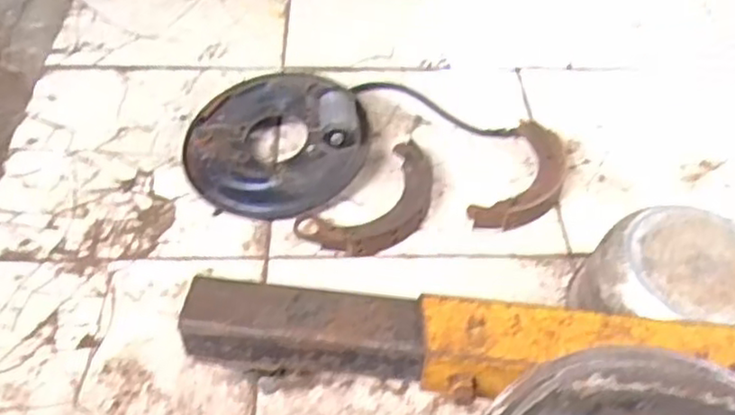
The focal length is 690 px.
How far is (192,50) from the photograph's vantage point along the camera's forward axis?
1.16 metres

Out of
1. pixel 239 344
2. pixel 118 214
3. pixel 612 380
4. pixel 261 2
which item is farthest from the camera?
pixel 261 2

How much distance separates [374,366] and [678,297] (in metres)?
0.33

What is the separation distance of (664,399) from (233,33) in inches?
37.76

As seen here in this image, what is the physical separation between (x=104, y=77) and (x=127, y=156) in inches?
7.21

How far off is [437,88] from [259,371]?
23.15 inches

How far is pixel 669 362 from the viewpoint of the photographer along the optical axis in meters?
0.45

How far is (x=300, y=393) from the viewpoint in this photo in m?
0.77

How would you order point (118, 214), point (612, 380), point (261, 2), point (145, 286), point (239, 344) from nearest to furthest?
point (612, 380) → point (239, 344) → point (145, 286) → point (118, 214) → point (261, 2)

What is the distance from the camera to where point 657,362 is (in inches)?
17.47

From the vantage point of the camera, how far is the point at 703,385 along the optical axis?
0.44m

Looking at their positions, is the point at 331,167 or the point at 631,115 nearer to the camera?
the point at 331,167

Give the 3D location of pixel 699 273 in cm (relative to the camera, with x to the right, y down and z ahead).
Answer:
(35.9, 7.2, 74.2)

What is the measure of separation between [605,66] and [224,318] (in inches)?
32.60

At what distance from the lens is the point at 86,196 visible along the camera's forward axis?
0.96 metres

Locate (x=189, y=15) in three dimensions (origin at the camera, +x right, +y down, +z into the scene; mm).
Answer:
(-319, -343, 1229)

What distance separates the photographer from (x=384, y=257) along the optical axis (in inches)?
35.37

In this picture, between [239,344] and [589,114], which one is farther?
[589,114]

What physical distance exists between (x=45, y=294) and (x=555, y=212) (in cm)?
67.7

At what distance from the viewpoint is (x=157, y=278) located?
86.3 centimetres

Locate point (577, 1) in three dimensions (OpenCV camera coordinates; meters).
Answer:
(0.392, -0.383, 1.278)

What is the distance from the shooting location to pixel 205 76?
1121 mm

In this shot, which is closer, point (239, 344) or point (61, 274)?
point (239, 344)
